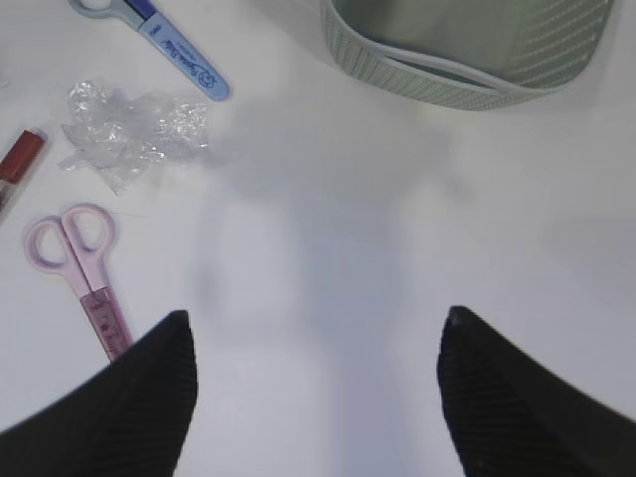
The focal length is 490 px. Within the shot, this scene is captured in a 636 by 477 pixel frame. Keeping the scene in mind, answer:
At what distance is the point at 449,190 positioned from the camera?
1.097 ft

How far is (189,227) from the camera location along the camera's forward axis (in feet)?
1.047

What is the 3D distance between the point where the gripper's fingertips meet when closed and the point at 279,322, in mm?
206

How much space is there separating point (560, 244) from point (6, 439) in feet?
1.126

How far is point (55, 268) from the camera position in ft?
1.010

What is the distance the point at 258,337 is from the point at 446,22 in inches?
9.80

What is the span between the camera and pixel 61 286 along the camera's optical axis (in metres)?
0.311

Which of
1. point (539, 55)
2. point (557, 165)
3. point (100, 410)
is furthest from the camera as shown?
point (557, 165)

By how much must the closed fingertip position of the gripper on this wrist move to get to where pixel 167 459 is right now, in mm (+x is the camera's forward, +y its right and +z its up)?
(-21, -30, -23)

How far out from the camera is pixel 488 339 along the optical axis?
0.323 feet

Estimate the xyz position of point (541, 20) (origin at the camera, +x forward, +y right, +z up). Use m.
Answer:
(0.321, 0.144, 0.130)

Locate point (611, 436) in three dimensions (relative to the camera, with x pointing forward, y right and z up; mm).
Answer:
(68, 40, -30)

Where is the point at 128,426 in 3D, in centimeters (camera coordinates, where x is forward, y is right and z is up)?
(8.1, -3.1, -3.4)

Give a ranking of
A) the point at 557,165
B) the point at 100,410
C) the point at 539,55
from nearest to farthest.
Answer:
1. the point at 100,410
2. the point at 539,55
3. the point at 557,165

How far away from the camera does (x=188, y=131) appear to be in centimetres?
32.1

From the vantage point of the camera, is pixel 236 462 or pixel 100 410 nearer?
pixel 100 410

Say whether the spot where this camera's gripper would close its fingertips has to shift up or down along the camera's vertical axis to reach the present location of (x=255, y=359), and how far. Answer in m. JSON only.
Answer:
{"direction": "down", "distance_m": 0.066}

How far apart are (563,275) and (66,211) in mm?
333

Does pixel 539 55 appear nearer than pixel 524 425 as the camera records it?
No

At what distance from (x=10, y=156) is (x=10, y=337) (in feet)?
0.369

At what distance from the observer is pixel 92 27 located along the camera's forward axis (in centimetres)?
31.9

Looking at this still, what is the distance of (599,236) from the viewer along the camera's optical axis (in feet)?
1.121

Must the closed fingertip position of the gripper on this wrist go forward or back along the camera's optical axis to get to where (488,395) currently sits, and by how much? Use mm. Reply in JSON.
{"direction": "back", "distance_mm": 30}

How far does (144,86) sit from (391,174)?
172mm

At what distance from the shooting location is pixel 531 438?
7.5 cm

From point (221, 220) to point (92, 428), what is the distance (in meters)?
0.254
